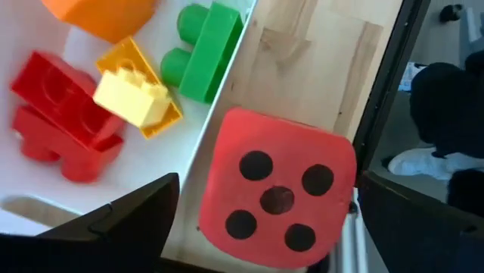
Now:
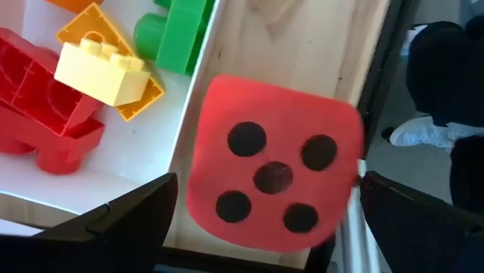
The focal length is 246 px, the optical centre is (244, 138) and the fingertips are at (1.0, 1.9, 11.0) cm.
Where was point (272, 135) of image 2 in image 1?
[278, 163]
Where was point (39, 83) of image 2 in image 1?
[75, 102]
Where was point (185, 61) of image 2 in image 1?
[204, 91]
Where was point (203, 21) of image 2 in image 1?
[224, 58]
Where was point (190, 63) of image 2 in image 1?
[209, 93]
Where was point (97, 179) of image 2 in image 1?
[112, 190]
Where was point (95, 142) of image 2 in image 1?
[114, 156]
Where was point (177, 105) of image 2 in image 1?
[193, 128]
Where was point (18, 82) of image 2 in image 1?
[57, 100]
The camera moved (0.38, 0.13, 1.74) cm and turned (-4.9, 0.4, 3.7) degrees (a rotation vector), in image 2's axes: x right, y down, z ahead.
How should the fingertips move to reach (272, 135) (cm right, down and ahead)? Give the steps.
Match in image 1: (278, 163)
Lens distortion: small
With the camera's turn undone = (278, 163) rotated by (4.9, -0.4, -3.7) degrees = (277, 140)
Shift in x = 277 - 272 = 5 px, too small to triangulate
Estimated depth ≈ 10.9 cm
Right of the camera = (x - centre x) × depth / focal length = (272 - 244) × 10.9 / 246 = 1.2 cm
Down from the camera = (y - centre y) × depth / focal length = (135 - 138) × 10.9 / 246 = -0.1 cm
Offset = (right, down, depth) - fingertips = (1.2, -0.1, 10.9) - (1.0, 1.9, 11.0) = (0.2, -2.0, -0.1) cm
Between the fingers? no
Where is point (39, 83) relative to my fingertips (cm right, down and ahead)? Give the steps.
Match in image 1: (75, 102)
Lens distortion: small
With the camera's turn undone = (75, 102) rotated by (4.9, -0.4, -3.7) degrees = (67, 91)
Shift in x = 67 - 39 = 28 px
Pixels from centre = 67 - 244 = -177 px
Depth = (focal length × move right - pixels from centre × move ahead) / shift = (246 × 0.38 - (-177) × 1.74) / 28 = (93.48 - (-307.98)) / 28 = 401.46 / 28 = 14.3 cm
Right of the camera ≈ -12.1 cm
Down from the camera ≈ -3.3 cm
Offset = (right, down, depth) - fingertips = (-12.1, -3.3, 14.3) - (1.0, 1.9, 11.0) = (-13.1, -5.2, 3.3) cm
Between the fingers? no
